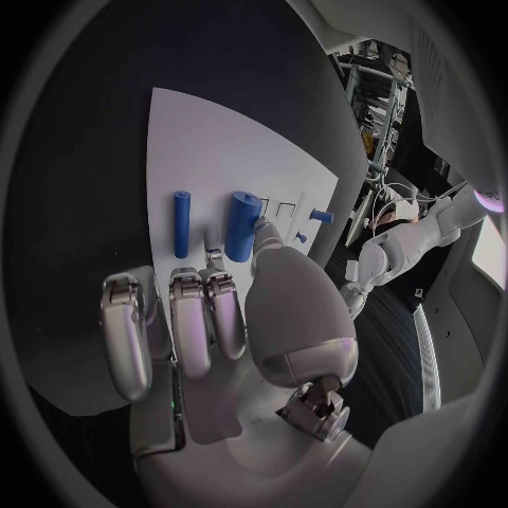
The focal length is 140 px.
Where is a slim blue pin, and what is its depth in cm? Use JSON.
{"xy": [182, 223], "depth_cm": 11.9}
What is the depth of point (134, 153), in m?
0.076
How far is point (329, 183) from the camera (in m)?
0.289
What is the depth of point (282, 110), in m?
0.133
